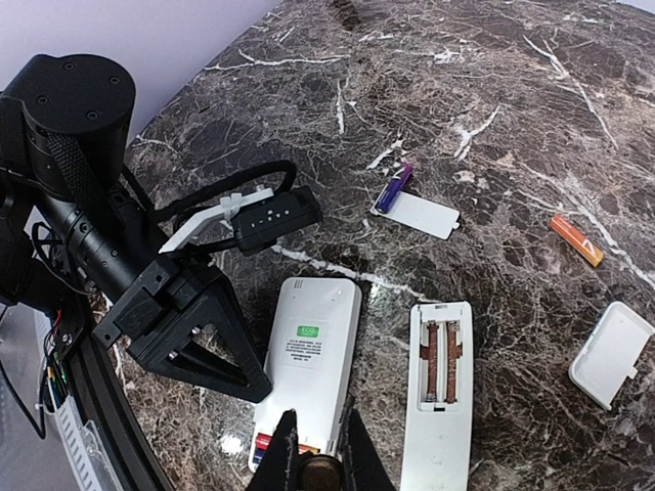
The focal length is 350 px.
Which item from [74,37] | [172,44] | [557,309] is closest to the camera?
[557,309]

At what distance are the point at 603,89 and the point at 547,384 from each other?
25.7 centimetres

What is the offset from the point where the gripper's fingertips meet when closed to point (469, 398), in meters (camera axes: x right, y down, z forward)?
(0.078, 0.027, 0.066)

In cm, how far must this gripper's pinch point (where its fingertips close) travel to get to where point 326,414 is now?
10.6

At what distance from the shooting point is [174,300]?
170mm

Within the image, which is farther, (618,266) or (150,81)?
(150,81)

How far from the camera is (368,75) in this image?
1.108 feet

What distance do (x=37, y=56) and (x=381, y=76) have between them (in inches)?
12.05

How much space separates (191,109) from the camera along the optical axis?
0.464 metres

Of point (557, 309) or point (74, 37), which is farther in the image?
point (74, 37)

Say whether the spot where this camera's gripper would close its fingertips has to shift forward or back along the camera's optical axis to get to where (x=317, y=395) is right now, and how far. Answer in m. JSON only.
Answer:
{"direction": "forward", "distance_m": 0.102}

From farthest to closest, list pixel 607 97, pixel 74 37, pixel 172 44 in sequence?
pixel 172 44
pixel 74 37
pixel 607 97

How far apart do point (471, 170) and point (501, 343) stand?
0.128 m

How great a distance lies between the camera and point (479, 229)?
0.716ft

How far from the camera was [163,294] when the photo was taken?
168 mm

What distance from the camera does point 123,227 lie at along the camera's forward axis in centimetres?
18.2

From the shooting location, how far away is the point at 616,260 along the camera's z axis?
6.60 inches

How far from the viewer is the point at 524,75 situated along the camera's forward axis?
0.259m

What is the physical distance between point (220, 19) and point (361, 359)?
0.591 meters

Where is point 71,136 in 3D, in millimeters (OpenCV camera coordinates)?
(-103, -46, 117)

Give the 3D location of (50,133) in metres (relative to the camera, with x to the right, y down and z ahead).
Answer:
(-0.112, -0.047, 0.112)

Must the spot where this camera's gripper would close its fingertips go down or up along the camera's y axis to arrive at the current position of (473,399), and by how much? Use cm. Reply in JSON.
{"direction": "down", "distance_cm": 2.9}

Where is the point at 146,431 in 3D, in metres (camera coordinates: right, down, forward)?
(-0.147, 0.159, 0.249)

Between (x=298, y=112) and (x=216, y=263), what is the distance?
7.06 inches

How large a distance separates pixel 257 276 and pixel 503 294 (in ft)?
0.594

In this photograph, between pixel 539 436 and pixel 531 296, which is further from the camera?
pixel 531 296

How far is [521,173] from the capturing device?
222 millimetres
